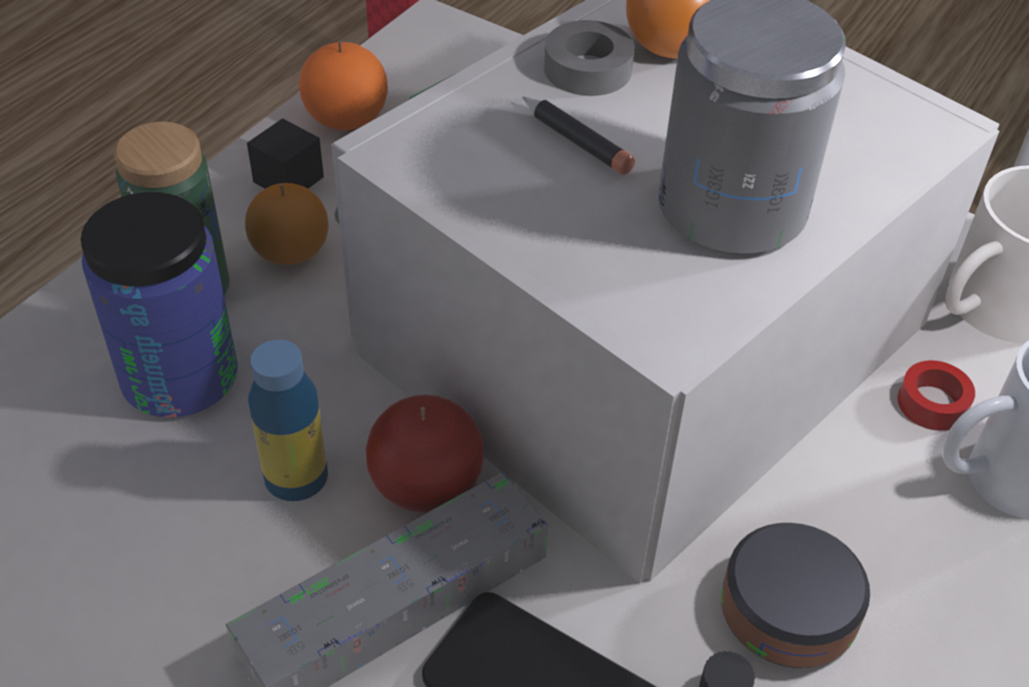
> Which of the jar at column 750, row 121 and the mug at column 998, row 443 is the camera farther from? Answer in a sentence.
Of the pair the jar at column 750, row 121 and the mug at column 998, row 443, the one farther out is the mug.
> Which of the point at column 323, row 216 and the marker at column 581, row 135 is the camera farther from? Answer in a sentence.
Of the pair the point at column 323, row 216 and the marker at column 581, row 135, the one farther out is the point at column 323, row 216.
> Which of the can at column 794, row 594 and the point at column 936, row 268 is the camera farther from? Answer in a sentence.
Of the pair the can at column 794, row 594 and the point at column 936, row 268, the one farther out is the point at column 936, row 268.
